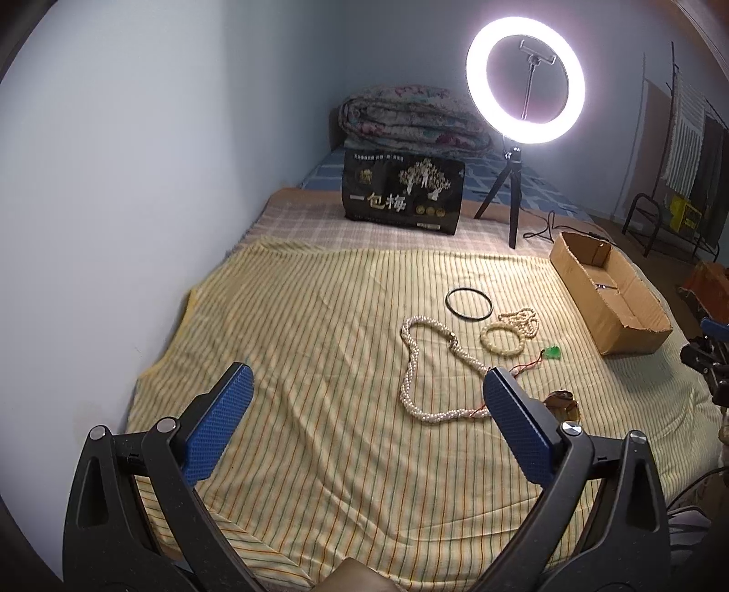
[request] Where along the depth axis is the tripod at (515, 188), counting from the camera?
[reply] 48.5cm.
[request] What's the distance from my viewpoint to pixel (317, 484)?
[reply] 20.0cm.
[request] Tell which is farther away: the rolled quilt at (410, 119) or pixel (525, 257).
[reply] The rolled quilt at (410, 119).
[request] Work out how far the black printed bag at (403, 194) is from the camera's viewpoint.
[reply] 51.8cm.
[request] Does the camera see pixel (236, 63) at a greater distance than pixel (462, 400)?
[reply] Yes.
[request] What's the as-the-crow-flies distance from the rolled quilt at (410, 119) to the yellow striped sheet at (319, 319)?
[reply] 108.8cm.
